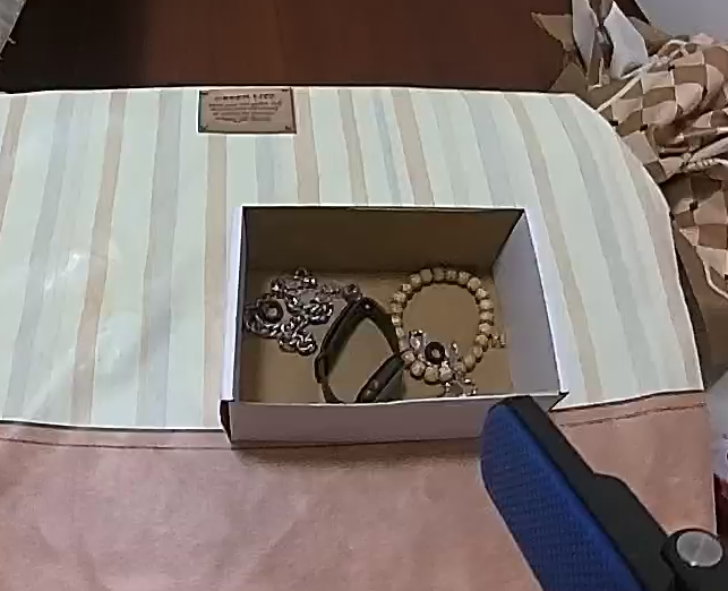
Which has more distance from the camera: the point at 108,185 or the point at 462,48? the point at 462,48
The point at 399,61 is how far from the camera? 48.4 inches
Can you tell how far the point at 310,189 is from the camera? 19.4 inches
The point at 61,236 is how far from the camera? 17.5 inches
